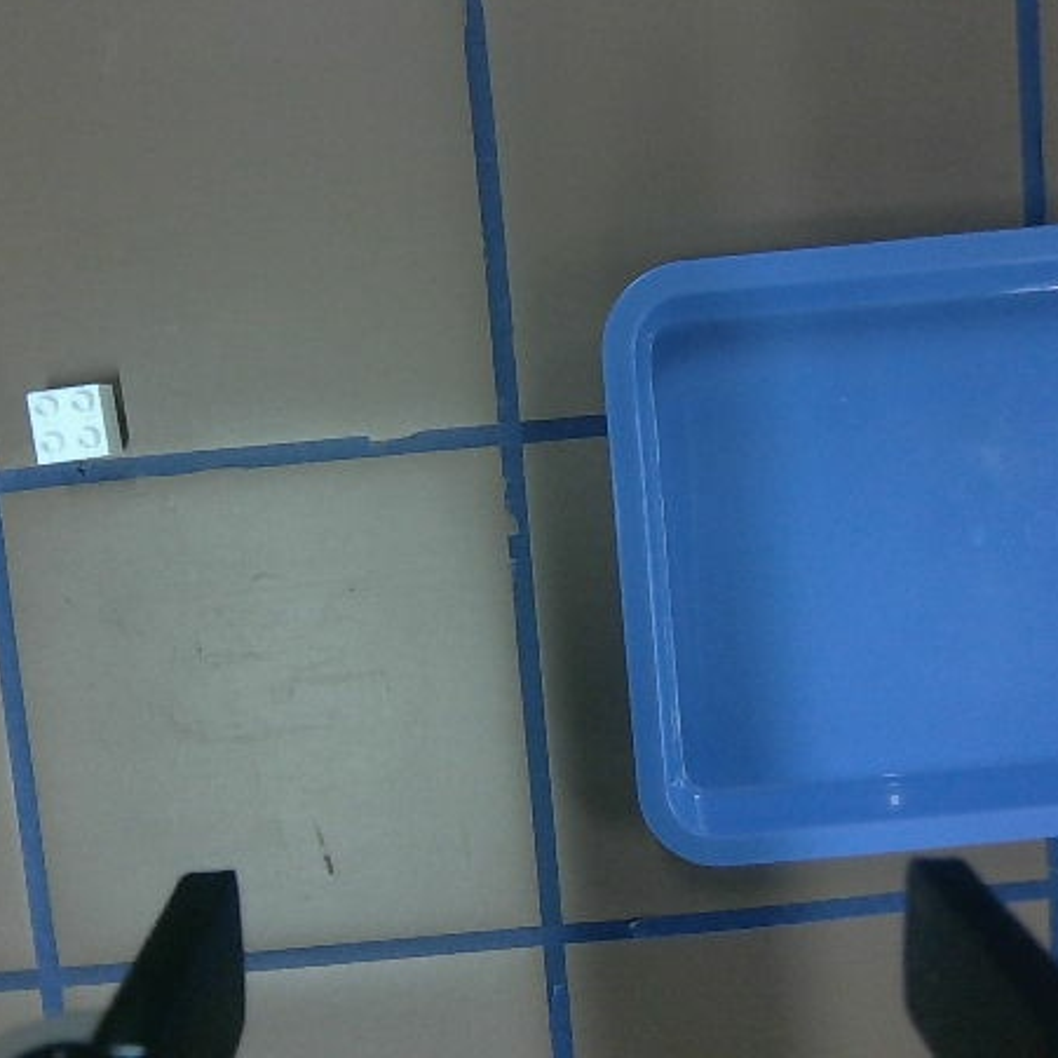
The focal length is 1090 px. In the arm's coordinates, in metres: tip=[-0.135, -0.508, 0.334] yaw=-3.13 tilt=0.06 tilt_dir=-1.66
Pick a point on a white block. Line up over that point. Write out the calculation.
White block: at (76, 423)
Spot straight below the gripper: (509, 587)
Gap right in the image: about -0.188 m
Gap up in the image: about 0.080 m
Image right, in the arm's axes = (cos(yaw), sin(yaw)) = (cos(-3.13), sin(-3.13)) = (-1.000, -0.012)
Image up, in the arm's axes = (-sin(yaw), cos(yaw)) = (0.012, -1.000)
Move = gap right * image right + gap up * image up = -0.188 * (-1.000, -0.012) + 0.080 * (0.012, -1.000) = (0.189, -0.078) m
New position = tip + move = (-0.135, -0.508) + (0.189, -0.078) = (0.054, -0.586) m
Length of the move = sqrt(0.189^2 + (-0.078)^2) = 0.204 m
Lined up already (within 0.02 m)? 0.204 >= 0.02, so no
